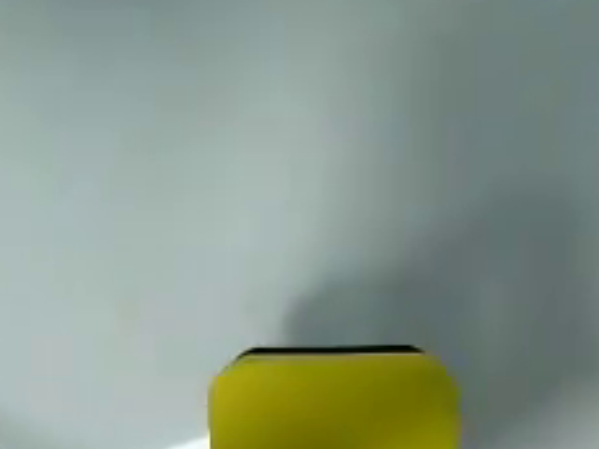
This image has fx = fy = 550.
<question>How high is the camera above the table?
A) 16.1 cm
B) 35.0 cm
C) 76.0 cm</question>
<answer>A)</answer>
